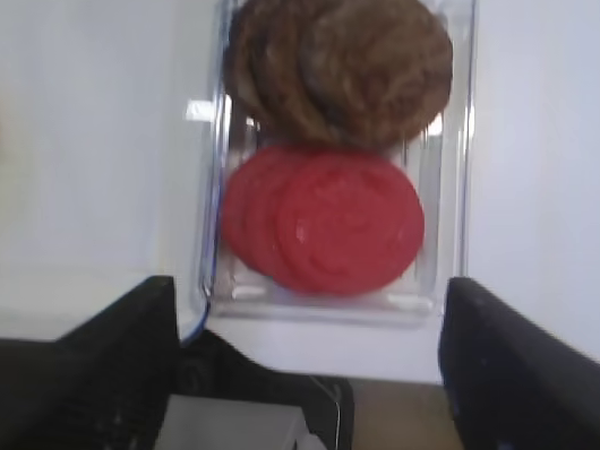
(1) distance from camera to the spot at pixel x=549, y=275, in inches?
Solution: 12.4
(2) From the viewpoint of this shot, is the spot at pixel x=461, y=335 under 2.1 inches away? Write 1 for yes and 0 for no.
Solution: 0
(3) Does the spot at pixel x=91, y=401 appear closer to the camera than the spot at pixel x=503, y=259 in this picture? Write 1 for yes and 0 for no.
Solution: 1
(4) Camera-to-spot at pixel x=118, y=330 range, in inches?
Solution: 3.6
